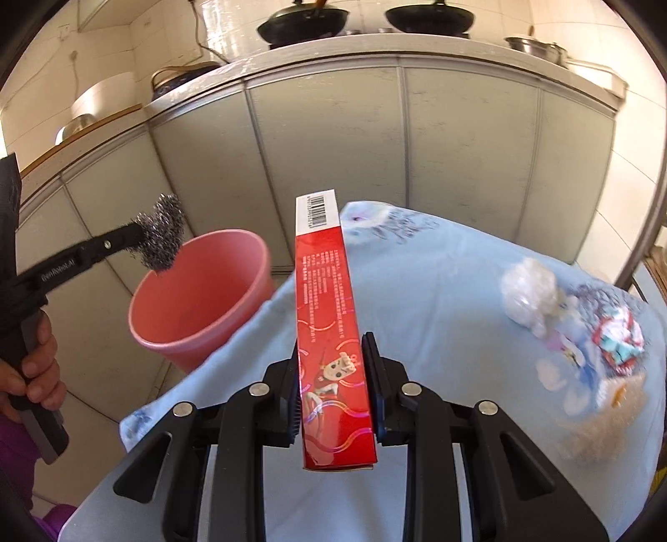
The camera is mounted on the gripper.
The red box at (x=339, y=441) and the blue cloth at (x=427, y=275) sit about 22.8 centimeters from each other.
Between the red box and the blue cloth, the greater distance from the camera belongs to the blue cloth.
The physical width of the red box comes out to 2.2 centimeters.
